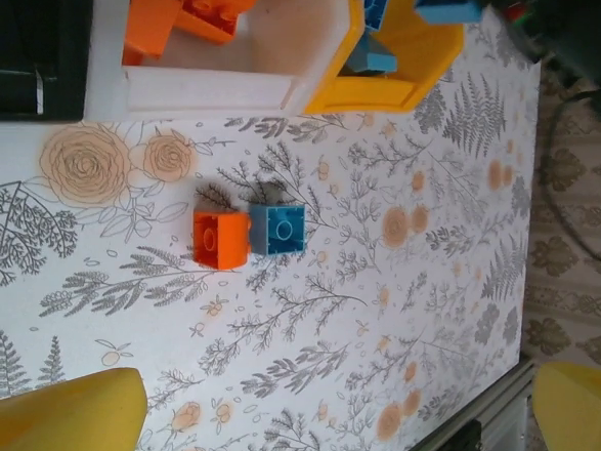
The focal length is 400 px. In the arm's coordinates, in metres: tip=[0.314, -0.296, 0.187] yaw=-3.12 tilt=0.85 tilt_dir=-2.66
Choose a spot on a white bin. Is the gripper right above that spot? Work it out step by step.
White bin: pixel (251, 80)
Where the gripper would land: (113, 280)
Offset right in the picture: about 0.061 m
Offset up in the picture: about 0.104 m
Picture right, in the arm's axes = (cos(yaw), sin(yaw)) = (cos(-3.12), sin(-3.12)) = (-1.000, -0.022)
Picture up, in the arm's axes = (-sin(yaw), cos(yaw)) = (0.022, -1.000)
Move = offset right * picture right + offset up * picture up = 0.061 * (-1.000, -0.022) + 0.104 * (0.022, -1.000) = (-0.059, -0.105) m
Target = tip + move = (0.314, -0.296) + (-0.059, -0.105) = (0.255, -0.401) m
Distance to move = sqrt((-0.059)^2 + (-0.105)^2) = 0.120 m
Lined up (within 0.02 m)? 0.120 >= 0.02, so no
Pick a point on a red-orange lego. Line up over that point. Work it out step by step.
Red-orange lego: pixel (221, 247)
Where the gripper would land: (113, 280)
Offset right in the picture: about 0.049 m
Offset up in the picture: about 0.015 m
Picture right, in the arm's axes = (cos(yaw), sin(yaw)) = (cos(-3.12), sin(-3.12)) = (-1.000, -0.022)
Picture up, in the arm's axes = (-sin(yaw), cos(yaw)) = (0.022, -1.000)
Move = offset right * picture right + offset up * picture up = 0.049 * (-1.000, -0.022) + 0.015 * (0.022, -1.000) = (-0.049, -0.016) m
Target = tip + move = (0.314, -0.296) + (-0.049, -0.016) = (0.265, -0.312) m
Distance to move = sqrt((-0.049)^2 + (-0.016)^2) = 0.052 m
Lined up already (within 0.02 m)? 0.052 >= 0.02, so no
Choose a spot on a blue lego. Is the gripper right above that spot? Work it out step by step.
Blue lego: pixel (276, 232)
Where the gripper would land: (113, 280)
Offset right in the picture: about 0.092 m
Offset up in the picture: about 0.019 m
Picture right, in the arm's axes = (cos(yaw), sin(yaw)) = (cos(-3.12), sin(-3.12)) = (-1.000, -0.022)
Picture up, in the arm's axes = (-sin(yaw), cos(yaw)) = (0.022, -1.000)
Move = offset right * picture right + offset up * picture up = 0.092 * (-1.000, -0.022) + 0.019 * (0.022, -1.000) = (-0.092, -0.021) m
Target = tip + move = (0.314, -0.296) + (-0.092, -0.021) = (0.222, -0.317) m
Distance to move = sqrt((-0.092)^2 + (-0.021)^2) = 0.094 m
Lined up (within 0.02 m)? 0.094 >= 0.02, so no
